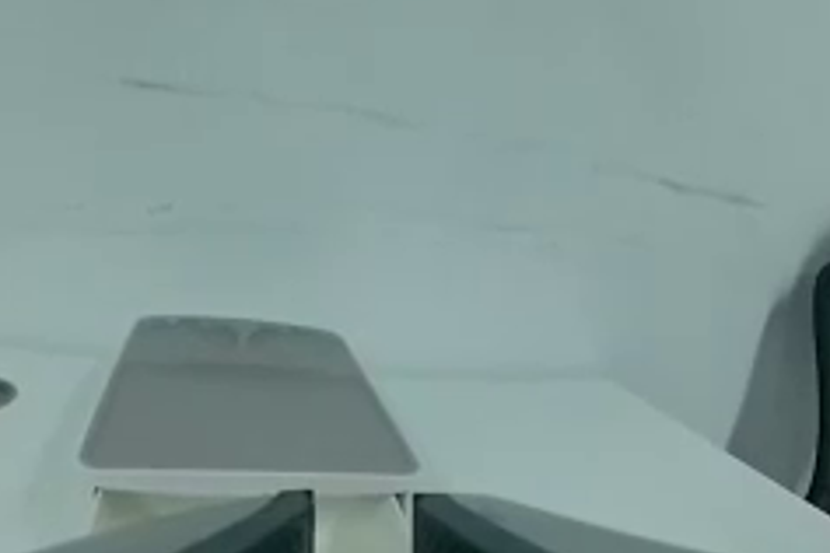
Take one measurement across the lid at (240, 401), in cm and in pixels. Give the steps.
Real size ≈ 19.5 cm
Edges: (107, 392), (386, 411)
Apparent size = √((386 - 107)² + (411 - 392)²) = 280 px
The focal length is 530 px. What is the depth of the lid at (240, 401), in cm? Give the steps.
Depth = focal length · real size / apparent size = 530 · 19.5 / 280 = 36.9 cm
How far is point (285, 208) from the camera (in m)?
0.592
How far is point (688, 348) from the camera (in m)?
0.806
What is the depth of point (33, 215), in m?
0.517
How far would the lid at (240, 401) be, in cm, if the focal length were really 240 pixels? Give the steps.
Depth = focal length · real size / apparent size = 240 · 19.5 / 280 = 16.7 cm
